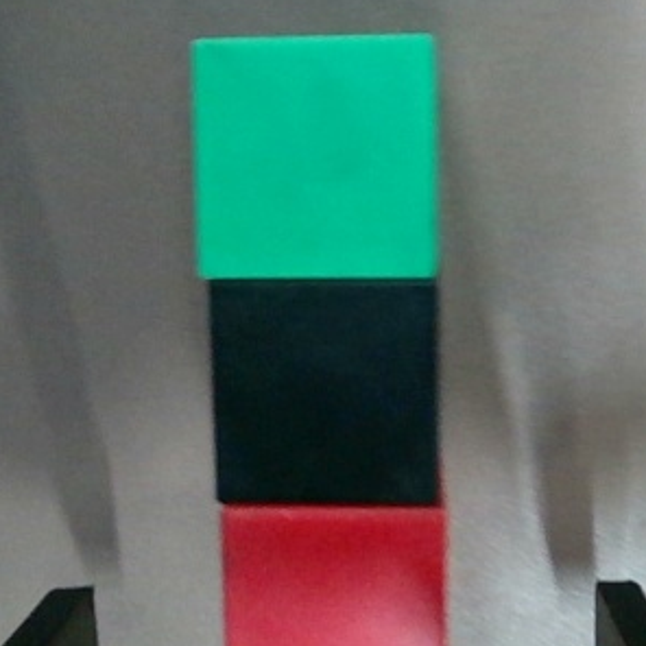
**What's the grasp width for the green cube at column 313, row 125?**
3.6 cm.

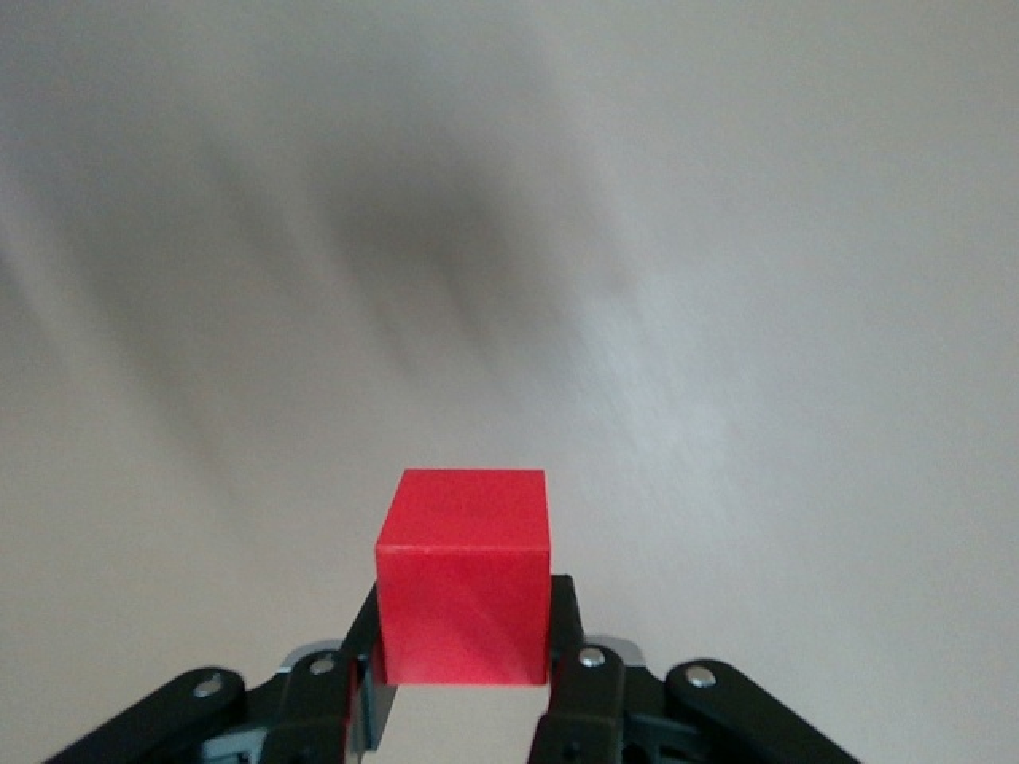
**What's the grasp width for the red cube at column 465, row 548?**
3.4 cm.

